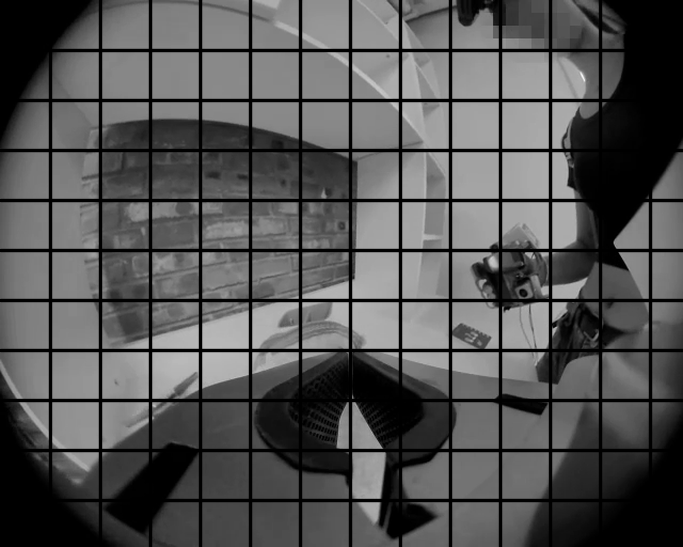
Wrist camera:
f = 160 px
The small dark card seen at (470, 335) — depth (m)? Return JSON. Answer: {"estimate_m": 0.361}
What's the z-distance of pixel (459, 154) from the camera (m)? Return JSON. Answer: {"estimate_m": 0.595}
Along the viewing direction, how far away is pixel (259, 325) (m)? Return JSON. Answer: {"estimate_m": 0.336}
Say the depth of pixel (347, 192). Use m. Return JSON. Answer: {"estimate_m": 0.598}
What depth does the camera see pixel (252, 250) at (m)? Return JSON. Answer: {"estimate_m": 0.389}
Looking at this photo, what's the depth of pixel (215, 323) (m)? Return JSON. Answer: {"estimate_m": 0.279}
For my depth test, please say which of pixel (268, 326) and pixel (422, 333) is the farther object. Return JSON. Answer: {"estimate": "pixel (422, 333)"}
